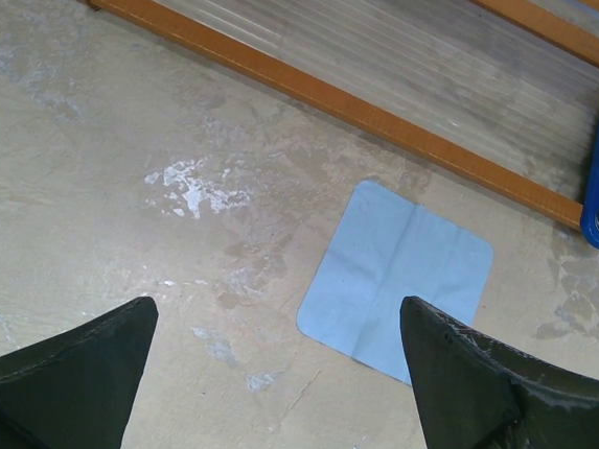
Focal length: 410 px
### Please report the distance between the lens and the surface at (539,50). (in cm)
39.9 centimeters.

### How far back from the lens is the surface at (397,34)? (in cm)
37.3 centimeters.

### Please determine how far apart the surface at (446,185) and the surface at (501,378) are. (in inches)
11.6 inches.

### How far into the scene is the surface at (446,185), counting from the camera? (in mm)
350 millimeters.

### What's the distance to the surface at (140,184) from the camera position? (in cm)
30.1 centimeters.

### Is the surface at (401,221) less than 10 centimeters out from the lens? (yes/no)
No.

